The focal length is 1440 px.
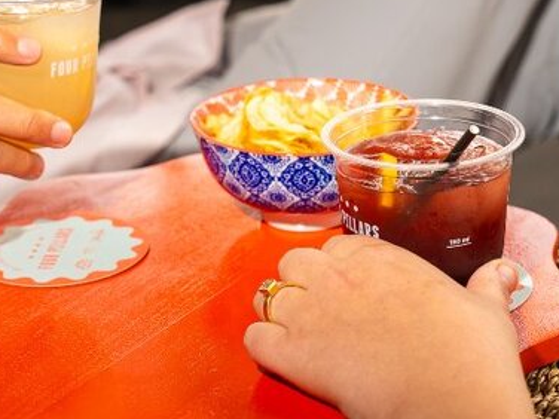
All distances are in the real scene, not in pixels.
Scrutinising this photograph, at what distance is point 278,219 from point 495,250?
0.20 m

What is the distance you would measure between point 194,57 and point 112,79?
14 centimetres

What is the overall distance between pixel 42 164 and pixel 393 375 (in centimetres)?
36

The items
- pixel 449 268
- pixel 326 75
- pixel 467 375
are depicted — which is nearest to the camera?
pixel 467 375

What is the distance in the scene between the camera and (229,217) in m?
1.14

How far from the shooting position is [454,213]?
3.08ft

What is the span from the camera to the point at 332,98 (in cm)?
117

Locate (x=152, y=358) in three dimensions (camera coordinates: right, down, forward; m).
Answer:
(-0.08, 0.10, 0.94)

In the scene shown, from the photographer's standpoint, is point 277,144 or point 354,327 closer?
point 354,327

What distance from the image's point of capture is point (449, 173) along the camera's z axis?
0.93 metres

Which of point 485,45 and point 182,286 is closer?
point 182,286

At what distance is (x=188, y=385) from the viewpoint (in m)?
0.91

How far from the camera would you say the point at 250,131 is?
1110 millimetres

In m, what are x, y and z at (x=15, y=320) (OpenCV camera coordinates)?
(-0.18, 0.08, 0.99)

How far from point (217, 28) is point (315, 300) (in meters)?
0.93

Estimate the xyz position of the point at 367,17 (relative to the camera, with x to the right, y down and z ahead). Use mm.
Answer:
(88, -192, 1439)

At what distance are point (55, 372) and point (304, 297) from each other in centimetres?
17

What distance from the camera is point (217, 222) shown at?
3.73ft

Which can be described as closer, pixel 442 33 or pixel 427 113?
pixel 427 113

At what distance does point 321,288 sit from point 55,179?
438mm

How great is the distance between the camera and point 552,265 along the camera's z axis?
105 centimetres

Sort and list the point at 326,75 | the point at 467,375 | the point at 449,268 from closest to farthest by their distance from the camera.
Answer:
the point at 467,375, the point at 449,268, the point at 326,75

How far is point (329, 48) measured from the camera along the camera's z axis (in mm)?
1438
